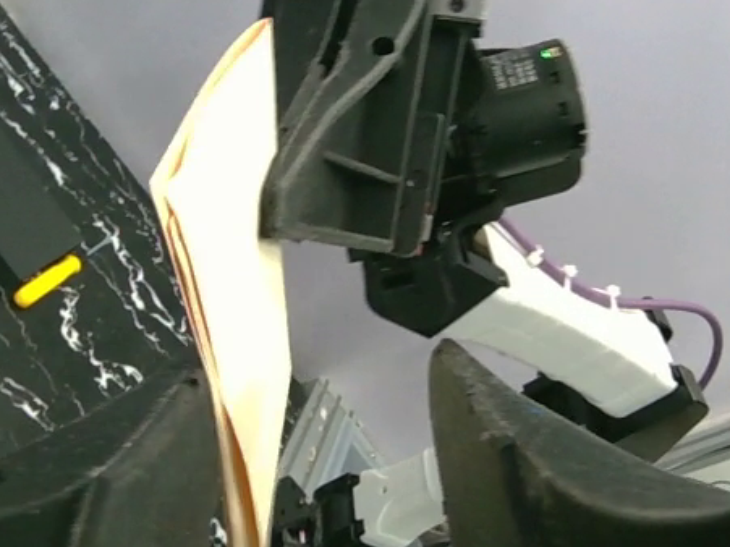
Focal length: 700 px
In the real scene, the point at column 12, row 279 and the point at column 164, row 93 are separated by 338 mm, point to point.
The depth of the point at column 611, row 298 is 474 mm.
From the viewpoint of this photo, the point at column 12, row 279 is 602 mm away.
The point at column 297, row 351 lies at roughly 964 mm from the camera.
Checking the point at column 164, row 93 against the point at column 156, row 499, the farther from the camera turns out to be the point at column 164, row 93.
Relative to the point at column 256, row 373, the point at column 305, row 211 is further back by 24 mm.
